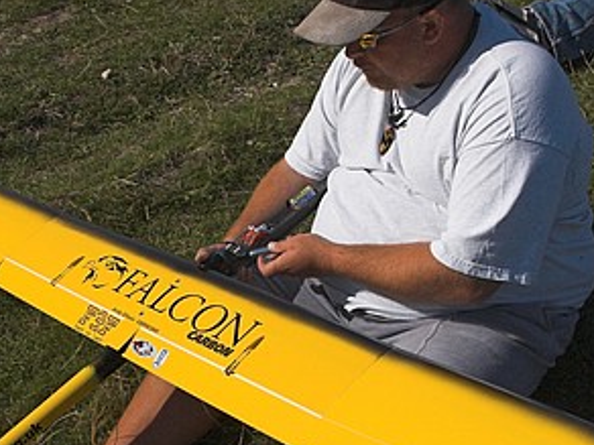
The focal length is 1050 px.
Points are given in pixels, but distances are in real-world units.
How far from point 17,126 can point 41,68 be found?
759mm

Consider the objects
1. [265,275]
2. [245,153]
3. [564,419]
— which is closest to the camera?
[564,419]

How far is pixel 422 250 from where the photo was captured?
136 inches

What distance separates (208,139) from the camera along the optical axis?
6.02 metres

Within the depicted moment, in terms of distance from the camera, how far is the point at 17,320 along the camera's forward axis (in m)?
4.70

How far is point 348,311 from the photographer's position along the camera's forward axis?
3.84 metres

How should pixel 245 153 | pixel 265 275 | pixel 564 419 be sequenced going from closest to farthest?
pixel 564 419 → pixel 265 275 → pixel 245 153

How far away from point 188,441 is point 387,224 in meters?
1.09

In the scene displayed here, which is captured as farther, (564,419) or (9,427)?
(9,427)

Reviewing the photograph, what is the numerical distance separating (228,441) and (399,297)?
3.11ft

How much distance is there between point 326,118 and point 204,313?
3.07 feet

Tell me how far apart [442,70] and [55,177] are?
301 cm

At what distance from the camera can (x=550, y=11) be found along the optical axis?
656 cm

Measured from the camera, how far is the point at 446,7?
11.3ft

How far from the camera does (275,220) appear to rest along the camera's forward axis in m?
4.25

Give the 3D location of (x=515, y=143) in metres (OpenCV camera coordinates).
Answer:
(0.67, -0.24, 3.32)

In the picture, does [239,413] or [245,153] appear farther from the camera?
[245,153]

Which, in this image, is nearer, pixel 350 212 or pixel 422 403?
pixel 422 403

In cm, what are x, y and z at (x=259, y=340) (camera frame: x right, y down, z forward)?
(-13, 39, 347)

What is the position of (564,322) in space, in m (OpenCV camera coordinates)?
(0.95, 0.36, 3.81)

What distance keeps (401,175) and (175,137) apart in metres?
2.63

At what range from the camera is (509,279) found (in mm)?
3384

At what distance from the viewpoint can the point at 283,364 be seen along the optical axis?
3.36 metres
